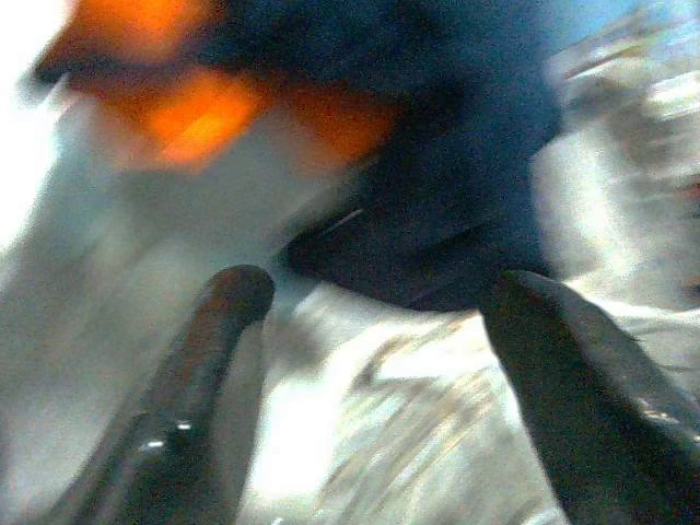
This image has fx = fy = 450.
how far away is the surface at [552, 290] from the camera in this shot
around 8.1 cm
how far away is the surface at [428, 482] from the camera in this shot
around 88.5 cm
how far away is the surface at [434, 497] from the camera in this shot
around 88.9 cm
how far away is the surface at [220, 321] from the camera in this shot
around 7.3 cm
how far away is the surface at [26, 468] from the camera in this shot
around 56.9 cm
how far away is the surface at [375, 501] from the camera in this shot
around 82.1 cm
